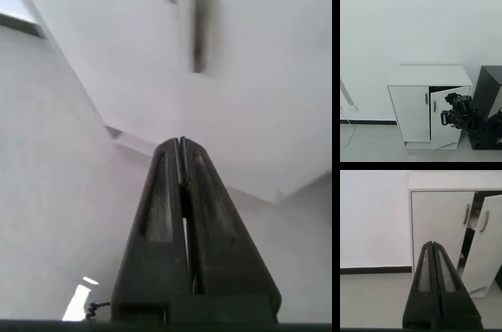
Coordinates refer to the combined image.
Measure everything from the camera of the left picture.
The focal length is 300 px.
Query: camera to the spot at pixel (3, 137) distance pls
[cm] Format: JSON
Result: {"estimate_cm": 100.9}
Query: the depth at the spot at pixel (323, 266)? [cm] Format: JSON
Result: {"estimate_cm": 79.5}
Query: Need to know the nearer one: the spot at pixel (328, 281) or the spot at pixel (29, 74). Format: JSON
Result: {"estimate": "spot at pixel (328, 281)"}
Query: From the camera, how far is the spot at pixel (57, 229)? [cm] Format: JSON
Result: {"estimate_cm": 90.6}
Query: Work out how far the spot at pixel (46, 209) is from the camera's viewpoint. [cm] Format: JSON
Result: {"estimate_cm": 91.8}
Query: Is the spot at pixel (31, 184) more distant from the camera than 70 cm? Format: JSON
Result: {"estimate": true}
